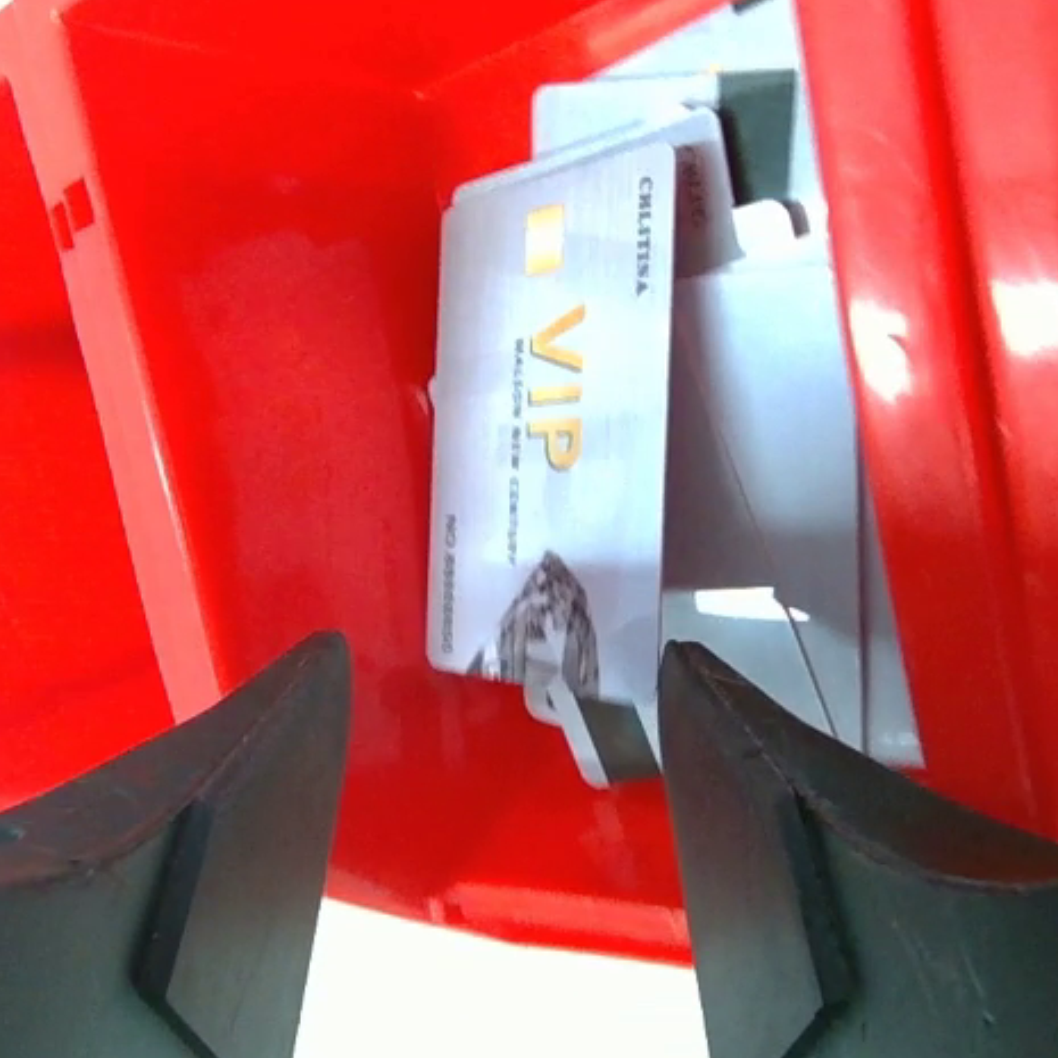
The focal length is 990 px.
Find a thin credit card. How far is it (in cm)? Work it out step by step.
Pixel: (558, 237)
Edges: (539, 673), (560, 168)
Size in pixels = √((560 − 539)² + (673 − 168)²) = 505 px
Physical size ≈ 8.5 cm
Depth = focal length × physical size ÷ size in pixels = 990 × 8.5 ÷ 505 = 16.7 cm
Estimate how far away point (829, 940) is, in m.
0.070
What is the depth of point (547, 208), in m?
0.159
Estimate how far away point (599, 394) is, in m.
0.159
